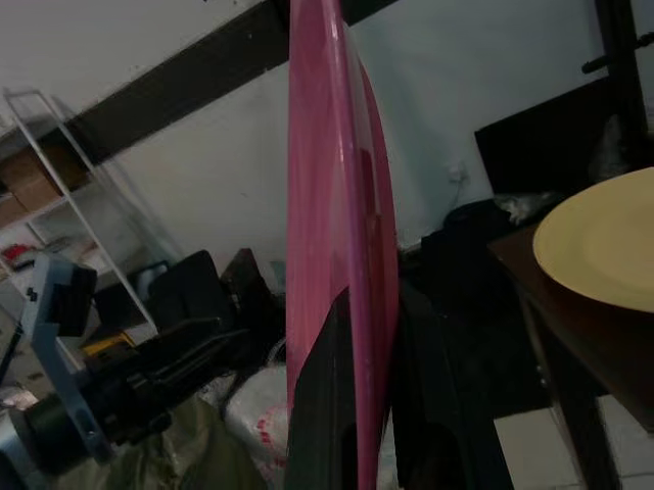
Check which of point (589, 236) and point (426, 357) is farther from the camera.
point (589, 236)
If you measured straight from point (426, 357) to point (315, 349) with a ruler, what would you get? I need it in millimeters. No need to be exact. Spell it out.
twenty millimetres
is point (427, 364) behind point (599, 253) depth-wise
Write 1 for yes and 0 for no.
0
Tell me: point (409, 335) or point (605, 226), which is nearer the camera?
point (409, 335)
